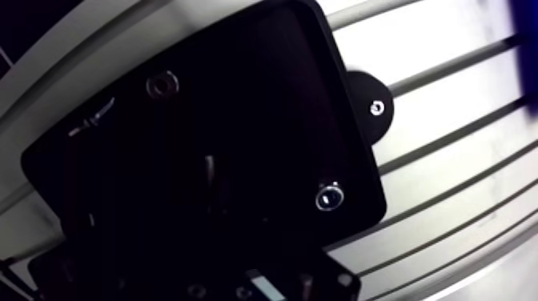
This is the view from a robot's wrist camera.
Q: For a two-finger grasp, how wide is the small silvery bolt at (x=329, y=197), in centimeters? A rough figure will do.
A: 2 cm
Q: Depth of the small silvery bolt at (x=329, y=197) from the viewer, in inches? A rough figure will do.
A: 7 in
